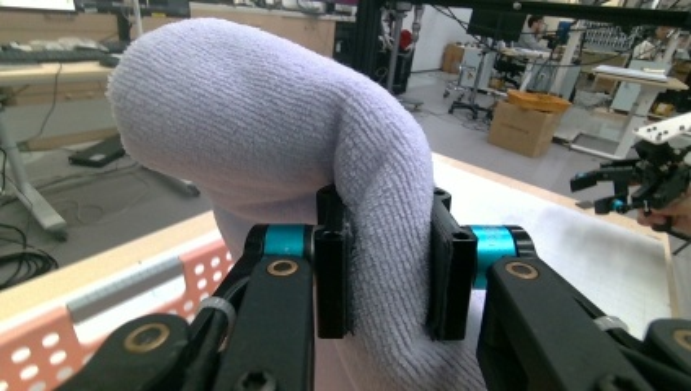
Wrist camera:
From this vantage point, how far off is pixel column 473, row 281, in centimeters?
Pixel column 473, row 281 sits about 7.8 centimeters away.
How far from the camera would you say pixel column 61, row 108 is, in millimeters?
It's roughly 1563 millimeters from the lens.
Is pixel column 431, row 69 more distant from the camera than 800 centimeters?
No.
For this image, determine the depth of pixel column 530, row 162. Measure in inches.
Close to 107.4 inches.
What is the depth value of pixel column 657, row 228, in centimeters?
Pixel column 657, row 228 sits about 54.5 centimeters away.
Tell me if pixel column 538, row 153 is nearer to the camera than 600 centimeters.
Yes.
